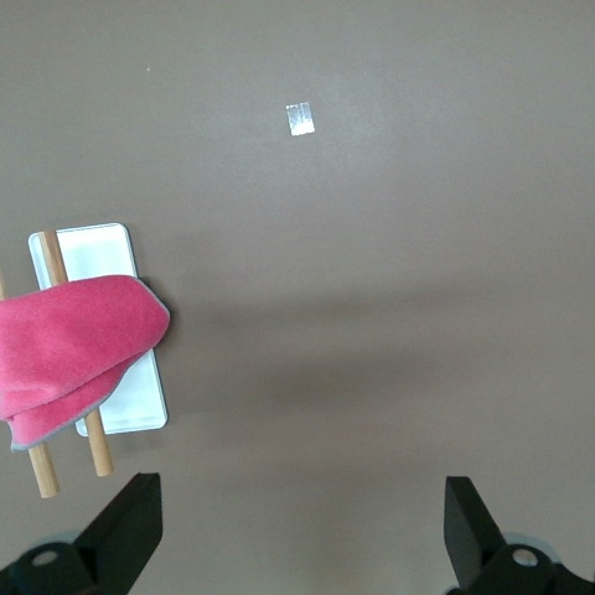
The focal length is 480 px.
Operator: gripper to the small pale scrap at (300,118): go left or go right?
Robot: The answer is left.
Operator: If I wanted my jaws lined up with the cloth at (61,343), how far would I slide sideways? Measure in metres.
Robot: 0.232m left to line up with the cloth at (61,343).
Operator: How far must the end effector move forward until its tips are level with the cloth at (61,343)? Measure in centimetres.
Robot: About 25.6cm along the axis.
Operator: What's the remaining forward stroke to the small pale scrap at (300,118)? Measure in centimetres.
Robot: 35.6cm more.
